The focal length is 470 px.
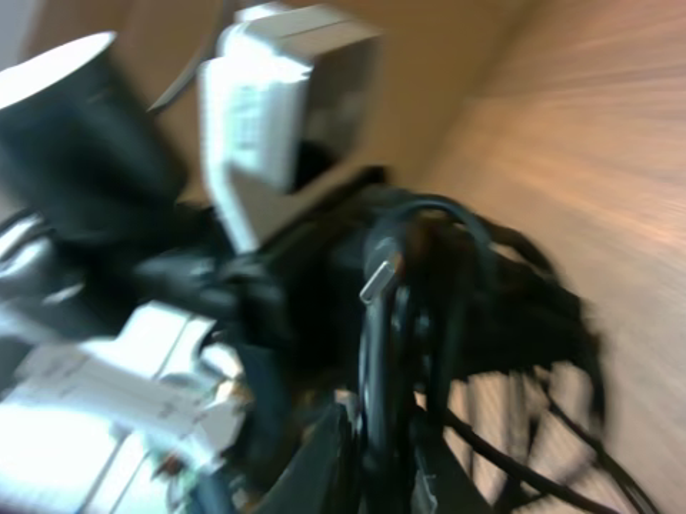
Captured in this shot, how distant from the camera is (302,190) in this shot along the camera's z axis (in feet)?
0.51

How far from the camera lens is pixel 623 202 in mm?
370

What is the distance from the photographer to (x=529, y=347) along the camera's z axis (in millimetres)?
141

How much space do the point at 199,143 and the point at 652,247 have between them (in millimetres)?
799

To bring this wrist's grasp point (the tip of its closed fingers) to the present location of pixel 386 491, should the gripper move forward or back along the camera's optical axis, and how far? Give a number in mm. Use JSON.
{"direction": "back", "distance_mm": 18}

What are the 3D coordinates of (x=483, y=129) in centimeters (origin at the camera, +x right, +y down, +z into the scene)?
(22.7, -20.6, 72.8)

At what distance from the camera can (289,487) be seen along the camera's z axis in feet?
0.20

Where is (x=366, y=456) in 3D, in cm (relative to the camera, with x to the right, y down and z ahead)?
(0.4, 3.4, 7.9)

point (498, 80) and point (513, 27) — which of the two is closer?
point (498, 80)

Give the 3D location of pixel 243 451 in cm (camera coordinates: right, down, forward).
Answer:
(-9.3, 18.5, 44.7)

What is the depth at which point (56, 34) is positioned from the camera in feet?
2.69

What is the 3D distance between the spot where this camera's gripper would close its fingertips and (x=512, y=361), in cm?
7.0

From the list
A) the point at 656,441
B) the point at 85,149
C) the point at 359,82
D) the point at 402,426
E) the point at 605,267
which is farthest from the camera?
the point at 605,267

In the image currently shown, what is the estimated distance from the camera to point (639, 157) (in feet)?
1.24

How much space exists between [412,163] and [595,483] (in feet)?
2.41

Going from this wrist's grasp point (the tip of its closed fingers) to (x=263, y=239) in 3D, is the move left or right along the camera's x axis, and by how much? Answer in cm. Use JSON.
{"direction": "left", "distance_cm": 3.3}

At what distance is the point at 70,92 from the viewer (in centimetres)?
15.8

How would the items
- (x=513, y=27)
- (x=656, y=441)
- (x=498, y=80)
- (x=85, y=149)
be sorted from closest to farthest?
(x=85, y=149) < (x=656, y=441) < (x=498, y=80) < (x=513, y=27)

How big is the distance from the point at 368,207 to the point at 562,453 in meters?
0.25

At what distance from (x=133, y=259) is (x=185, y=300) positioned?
34 mm

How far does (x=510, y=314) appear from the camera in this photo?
0.14 m

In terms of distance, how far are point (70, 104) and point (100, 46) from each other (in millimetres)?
26

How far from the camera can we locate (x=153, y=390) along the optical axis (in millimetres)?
463

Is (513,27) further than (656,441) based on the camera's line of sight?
Yes

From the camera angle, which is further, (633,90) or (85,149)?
(633,90)

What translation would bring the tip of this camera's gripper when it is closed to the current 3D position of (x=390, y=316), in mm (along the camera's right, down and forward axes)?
(2, -23, -4)

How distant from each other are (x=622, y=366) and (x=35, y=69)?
1.164 feet
